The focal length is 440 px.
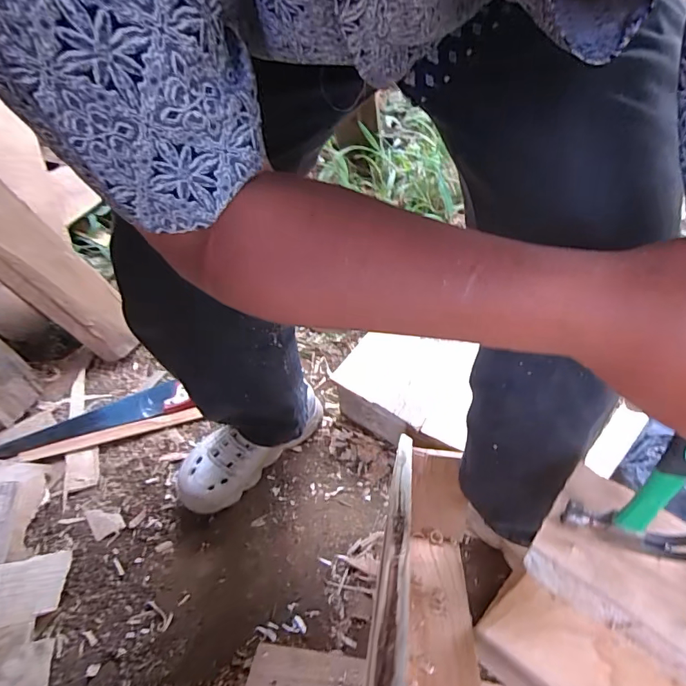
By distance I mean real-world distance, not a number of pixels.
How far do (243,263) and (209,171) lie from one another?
0.045 m

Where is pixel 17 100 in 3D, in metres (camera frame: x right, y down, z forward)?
(-0.136, -0.101, 0.217)

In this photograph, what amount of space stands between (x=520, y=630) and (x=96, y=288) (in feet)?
3.201

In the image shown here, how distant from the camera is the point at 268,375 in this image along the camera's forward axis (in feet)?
1.888

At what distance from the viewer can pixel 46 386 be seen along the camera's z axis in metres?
0.927

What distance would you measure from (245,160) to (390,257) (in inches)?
3.46

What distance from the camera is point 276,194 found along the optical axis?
0.783 feet

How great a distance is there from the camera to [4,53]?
0.193 metres

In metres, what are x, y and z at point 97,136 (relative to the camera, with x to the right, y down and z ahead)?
(-0.105, -0.088, 0.216)

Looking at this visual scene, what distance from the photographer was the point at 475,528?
2.171 feet

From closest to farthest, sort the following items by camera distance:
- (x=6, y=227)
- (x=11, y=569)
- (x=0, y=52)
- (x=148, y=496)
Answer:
(x=0, y=52), (x=11, y=569), (x=148, y=496), (x=6, y=227)

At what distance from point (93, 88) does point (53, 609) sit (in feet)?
2.230

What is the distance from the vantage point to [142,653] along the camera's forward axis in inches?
22.60

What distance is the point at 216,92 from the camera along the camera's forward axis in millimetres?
221

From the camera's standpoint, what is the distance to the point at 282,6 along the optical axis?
0.729ft

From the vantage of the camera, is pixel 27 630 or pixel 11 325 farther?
pixel 11 325

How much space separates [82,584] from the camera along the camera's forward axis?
2.099ft

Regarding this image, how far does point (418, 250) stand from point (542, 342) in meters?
0.075

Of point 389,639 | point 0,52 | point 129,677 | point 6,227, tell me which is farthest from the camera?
point 6,227

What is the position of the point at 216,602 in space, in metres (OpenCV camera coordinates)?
(-0.178, 0.374, 0.613)

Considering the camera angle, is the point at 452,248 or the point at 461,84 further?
the point at 461,84

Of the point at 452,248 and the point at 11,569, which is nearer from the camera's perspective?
the point at 452,248

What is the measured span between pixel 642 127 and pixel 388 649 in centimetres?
40.5
